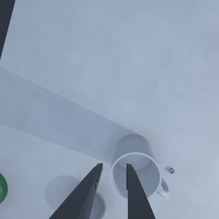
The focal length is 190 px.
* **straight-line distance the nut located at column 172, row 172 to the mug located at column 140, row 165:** 6.7 cm
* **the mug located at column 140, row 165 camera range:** 38.1 cm
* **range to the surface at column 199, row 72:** 35.1 cm
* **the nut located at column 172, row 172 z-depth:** 37.7 cm
